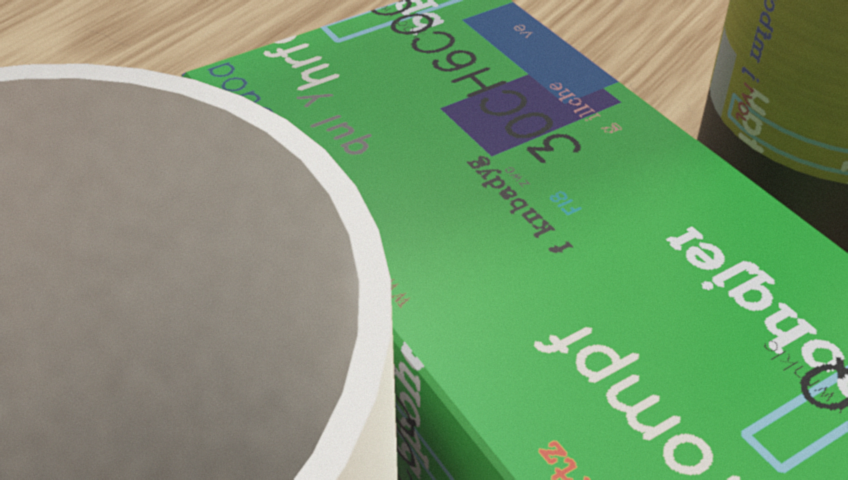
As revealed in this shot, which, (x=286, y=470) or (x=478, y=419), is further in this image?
(x=286, y=470)

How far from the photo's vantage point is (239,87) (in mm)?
175

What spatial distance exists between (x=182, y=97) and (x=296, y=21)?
22.0 centimetres

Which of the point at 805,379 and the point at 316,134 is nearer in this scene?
the point at 805,379

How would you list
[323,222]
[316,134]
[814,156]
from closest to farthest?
1. [323,222]
2. [316,134]
3. [814,156]

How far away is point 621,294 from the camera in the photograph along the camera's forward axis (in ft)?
0.460

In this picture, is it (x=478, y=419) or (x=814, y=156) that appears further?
(x=814, y=156)

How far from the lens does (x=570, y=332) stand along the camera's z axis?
13.5 cm

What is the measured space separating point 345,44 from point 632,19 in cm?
17.6

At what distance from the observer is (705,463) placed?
121 millimetres

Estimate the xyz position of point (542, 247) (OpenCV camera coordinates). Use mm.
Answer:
(17, 1, 147)

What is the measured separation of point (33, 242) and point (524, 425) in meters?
0.072

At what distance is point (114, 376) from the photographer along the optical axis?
16.3 centimetres

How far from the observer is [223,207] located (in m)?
0.132

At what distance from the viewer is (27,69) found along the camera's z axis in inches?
4.90

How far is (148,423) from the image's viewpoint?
173 mm

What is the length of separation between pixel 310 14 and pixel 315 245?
0.761 feet

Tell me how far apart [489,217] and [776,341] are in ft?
0.145

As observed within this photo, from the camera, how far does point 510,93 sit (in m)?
0.174

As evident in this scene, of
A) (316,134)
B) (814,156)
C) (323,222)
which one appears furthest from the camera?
(814,156)

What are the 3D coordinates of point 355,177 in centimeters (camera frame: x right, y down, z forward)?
(-1.1, -1.0, 15.8)

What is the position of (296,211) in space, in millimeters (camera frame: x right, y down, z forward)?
(-15, -3, 120)

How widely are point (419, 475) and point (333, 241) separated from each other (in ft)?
0.165
